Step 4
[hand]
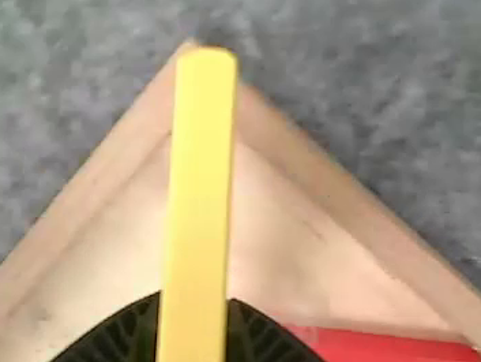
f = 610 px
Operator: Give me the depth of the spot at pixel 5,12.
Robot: 5.7 inches from the camera.
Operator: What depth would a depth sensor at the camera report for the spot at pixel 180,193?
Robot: That's 4.2 inches.
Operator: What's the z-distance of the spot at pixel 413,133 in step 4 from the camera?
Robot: Estimated at 5.9 inches.
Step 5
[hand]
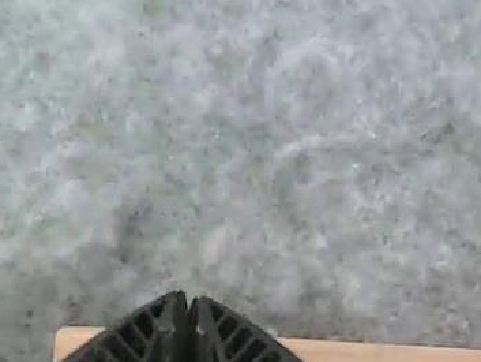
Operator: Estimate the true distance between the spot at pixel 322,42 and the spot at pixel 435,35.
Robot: I get 1.0 inches.
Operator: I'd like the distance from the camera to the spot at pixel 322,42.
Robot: 5.2 inches.
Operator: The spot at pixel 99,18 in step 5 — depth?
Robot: The camera is 5.1 inches from the spot at pixel 99,18 in step 5.
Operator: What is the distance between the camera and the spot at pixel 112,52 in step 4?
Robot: Its depth is about 5.8 inches.
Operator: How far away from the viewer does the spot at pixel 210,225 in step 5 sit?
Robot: It's about 5.1 inches away.
